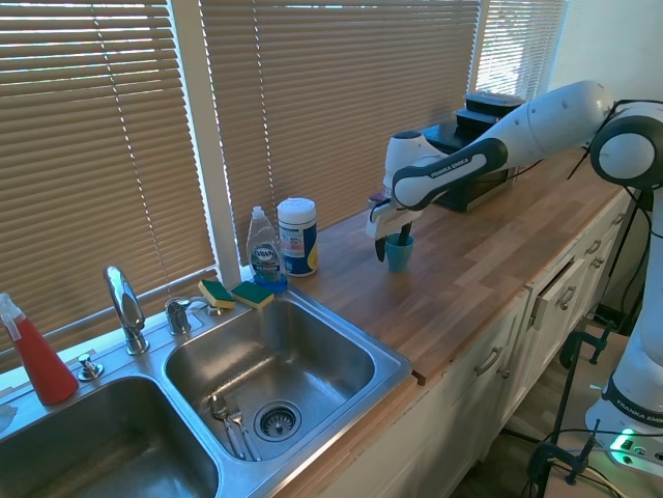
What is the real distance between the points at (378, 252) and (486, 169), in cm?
41.8
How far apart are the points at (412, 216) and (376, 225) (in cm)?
14.8
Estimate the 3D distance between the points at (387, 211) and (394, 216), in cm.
4.1
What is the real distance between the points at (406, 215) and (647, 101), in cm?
54.7
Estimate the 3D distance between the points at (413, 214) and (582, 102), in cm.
50.7
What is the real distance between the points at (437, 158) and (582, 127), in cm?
30.2
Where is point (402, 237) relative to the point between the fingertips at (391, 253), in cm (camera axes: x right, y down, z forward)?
3.2, -4.7, -0.1
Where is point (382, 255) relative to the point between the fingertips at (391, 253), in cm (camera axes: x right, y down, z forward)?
-2.9, 0.5, -4.8
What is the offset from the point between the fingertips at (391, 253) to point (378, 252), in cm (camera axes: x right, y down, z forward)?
-4.0, -0.3, -4.1
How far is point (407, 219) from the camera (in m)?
1.115
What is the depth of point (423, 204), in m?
0.889
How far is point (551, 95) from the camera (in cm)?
71.6
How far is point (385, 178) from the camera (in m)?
1.029
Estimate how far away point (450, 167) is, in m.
0.818
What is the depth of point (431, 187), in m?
0.857
